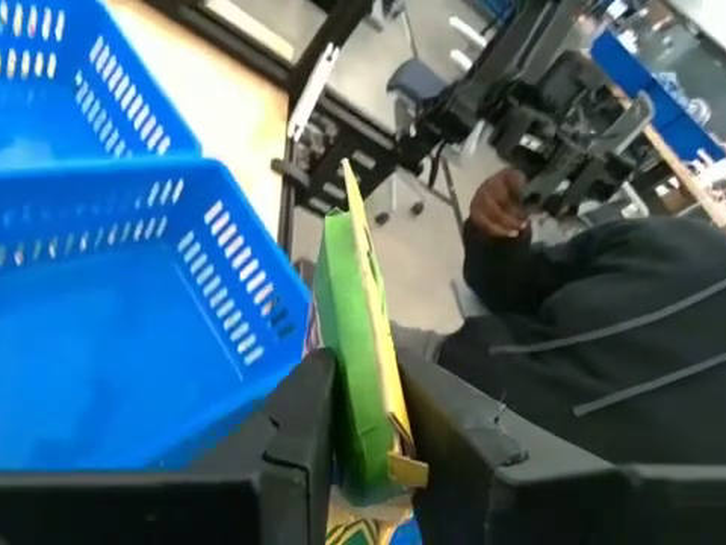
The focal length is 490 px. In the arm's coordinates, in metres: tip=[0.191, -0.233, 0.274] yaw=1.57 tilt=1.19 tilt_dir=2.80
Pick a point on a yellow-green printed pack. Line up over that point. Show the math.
Yellow-green printed pack: pixel (360, 327)
Spot straight below the gripper: (122, 504)
Offset right in the picture ≈ -0.011 m (measured in the arm's xy plane; from this camera angle, the point appears right of the landing spot)
Offset up in the picture ≈ -0.002 m
Picture right, in the arm's axes = (cos(yaw), sin(yaw)) = (cos(1.57), sin(1.57)) = (0.001, 1.000)
Picture up, in the arm's axes = (-sin(yaw), cos(yaw)) = (-1.000, 0.001)
Move = offset right * picture right + offset up * picture up = -0.011 * (0.001, 1.000) + (-0.002) * (-1.000, 0.001) = (0.002, -0.011) m
Target = tip + move = (0.191, -0.233) + (0.002, -0.011) = (0.193, -0.244) m
Length of the move = sqrt(0.002^2 + (-0.011)^2) = 0.011 m
Lined up to begin with (within 0.02 m)? 0.011 < 0.02, so yes
